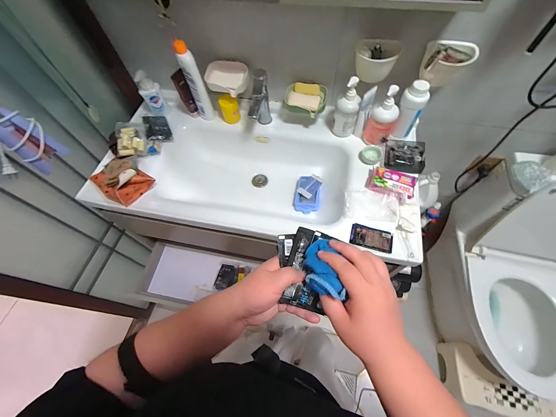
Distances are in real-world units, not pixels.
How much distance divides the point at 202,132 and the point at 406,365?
2.818 ft

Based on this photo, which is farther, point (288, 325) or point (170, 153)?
point (288, 325)

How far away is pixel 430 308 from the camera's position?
1247mm

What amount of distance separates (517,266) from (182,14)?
4.640ft

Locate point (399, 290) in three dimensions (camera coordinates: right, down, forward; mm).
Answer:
(599, 404, 1202)

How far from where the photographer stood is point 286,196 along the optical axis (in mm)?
954

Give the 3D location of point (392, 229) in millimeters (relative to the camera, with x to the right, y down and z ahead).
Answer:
(301, 55, 636)

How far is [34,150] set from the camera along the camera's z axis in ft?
2.067

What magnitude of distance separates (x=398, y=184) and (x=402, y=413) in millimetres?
550

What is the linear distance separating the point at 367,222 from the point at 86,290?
3.305ft

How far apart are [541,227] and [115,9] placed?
172.7 cm

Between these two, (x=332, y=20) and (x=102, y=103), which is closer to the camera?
(x=332, y=20)

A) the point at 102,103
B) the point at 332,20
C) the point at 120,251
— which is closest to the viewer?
the point at 332,20

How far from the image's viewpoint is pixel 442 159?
88.5cm

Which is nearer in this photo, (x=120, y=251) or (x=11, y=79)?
(x=11, y=79)

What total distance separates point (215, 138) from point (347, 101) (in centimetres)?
46.0

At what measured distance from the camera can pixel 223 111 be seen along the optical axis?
2.769 ft

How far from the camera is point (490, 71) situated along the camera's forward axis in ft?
2.108

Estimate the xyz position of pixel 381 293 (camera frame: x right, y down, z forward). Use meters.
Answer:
(0.112, 0.092, 0.263)

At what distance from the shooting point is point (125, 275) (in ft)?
3.608

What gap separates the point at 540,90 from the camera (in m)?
0.607

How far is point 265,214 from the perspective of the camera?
0.953m

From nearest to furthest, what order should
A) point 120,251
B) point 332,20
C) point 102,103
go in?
point 332,20, point 102,103, point 120,251
